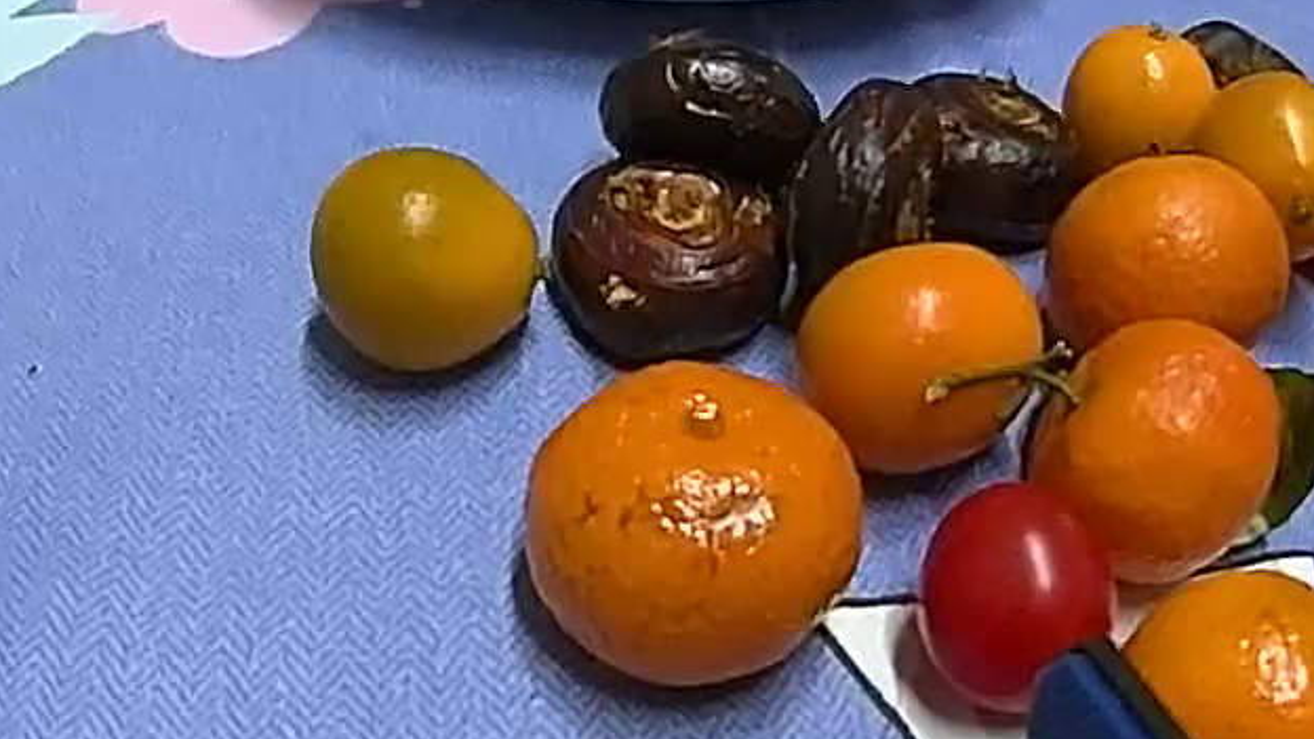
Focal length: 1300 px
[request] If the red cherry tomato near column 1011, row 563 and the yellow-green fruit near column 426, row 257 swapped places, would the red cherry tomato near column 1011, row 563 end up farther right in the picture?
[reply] no
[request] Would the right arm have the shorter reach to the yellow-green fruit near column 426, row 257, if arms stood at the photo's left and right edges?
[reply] no
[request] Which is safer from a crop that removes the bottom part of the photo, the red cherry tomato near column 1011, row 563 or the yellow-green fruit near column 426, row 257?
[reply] the yellow-green fruit
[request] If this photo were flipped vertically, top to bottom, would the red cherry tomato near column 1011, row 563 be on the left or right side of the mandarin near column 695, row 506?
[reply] right
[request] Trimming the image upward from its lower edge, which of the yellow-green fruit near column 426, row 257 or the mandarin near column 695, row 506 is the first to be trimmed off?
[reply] the mandarin
